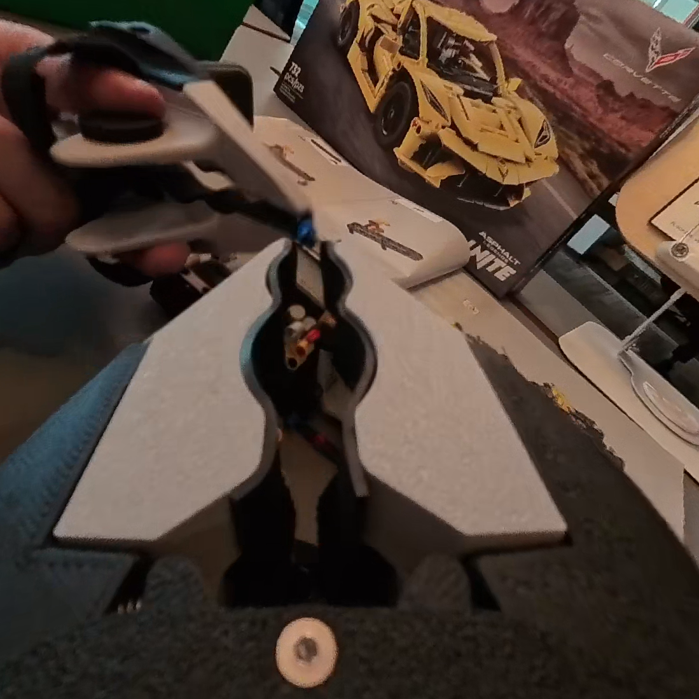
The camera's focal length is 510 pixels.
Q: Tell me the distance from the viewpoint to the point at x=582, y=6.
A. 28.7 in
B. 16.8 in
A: B.
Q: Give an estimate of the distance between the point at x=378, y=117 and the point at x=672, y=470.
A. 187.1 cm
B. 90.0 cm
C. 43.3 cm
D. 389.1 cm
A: C.
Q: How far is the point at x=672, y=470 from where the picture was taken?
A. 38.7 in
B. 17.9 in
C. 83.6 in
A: B.
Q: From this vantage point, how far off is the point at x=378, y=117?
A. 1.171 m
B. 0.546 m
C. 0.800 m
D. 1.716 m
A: B.
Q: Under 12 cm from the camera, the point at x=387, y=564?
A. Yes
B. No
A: B.
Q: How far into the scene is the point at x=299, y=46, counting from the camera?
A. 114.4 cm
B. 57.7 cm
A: B.
